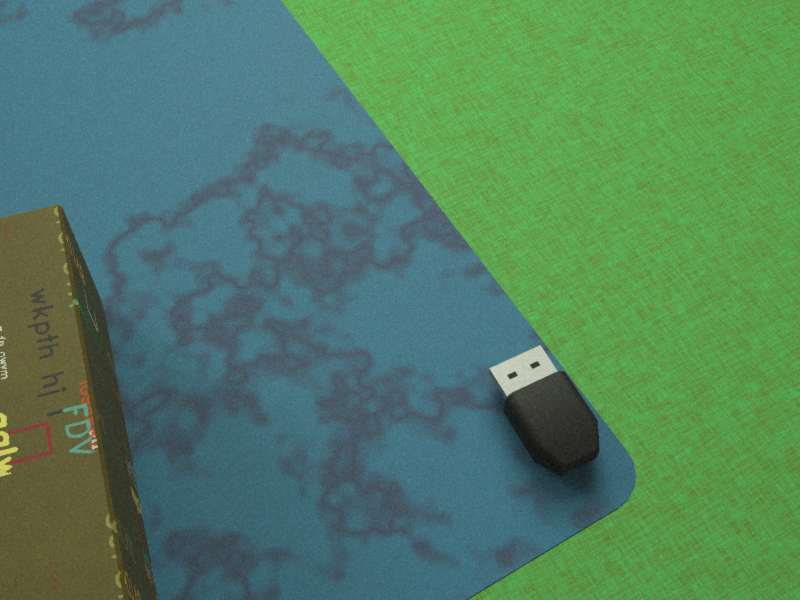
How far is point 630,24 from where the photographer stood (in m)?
1.383

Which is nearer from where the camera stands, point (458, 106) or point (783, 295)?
point (783, 295)

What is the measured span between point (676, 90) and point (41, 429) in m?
1.212

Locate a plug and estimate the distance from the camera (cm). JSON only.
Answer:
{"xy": [547, 412], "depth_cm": 25.4}

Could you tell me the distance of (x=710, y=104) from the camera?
1.313m

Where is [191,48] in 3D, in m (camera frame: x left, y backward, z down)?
(0.061, -0.327, -0.074)

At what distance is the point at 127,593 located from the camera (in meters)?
0.198

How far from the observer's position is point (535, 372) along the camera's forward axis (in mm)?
262

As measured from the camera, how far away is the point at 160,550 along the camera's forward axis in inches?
9.69

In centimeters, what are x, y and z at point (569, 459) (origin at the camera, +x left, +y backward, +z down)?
(-3.8, -25.0, 3.6)

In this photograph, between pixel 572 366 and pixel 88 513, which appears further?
pixel 572 366

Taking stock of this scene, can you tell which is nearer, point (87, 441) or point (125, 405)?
point (87, 441)

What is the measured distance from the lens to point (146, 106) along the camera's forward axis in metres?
0.315

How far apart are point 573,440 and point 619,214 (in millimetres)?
1005

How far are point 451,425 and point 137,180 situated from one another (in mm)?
110

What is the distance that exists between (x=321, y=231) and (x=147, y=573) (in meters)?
0.101

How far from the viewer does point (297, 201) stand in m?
0.298

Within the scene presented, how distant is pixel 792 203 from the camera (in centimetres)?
123.7
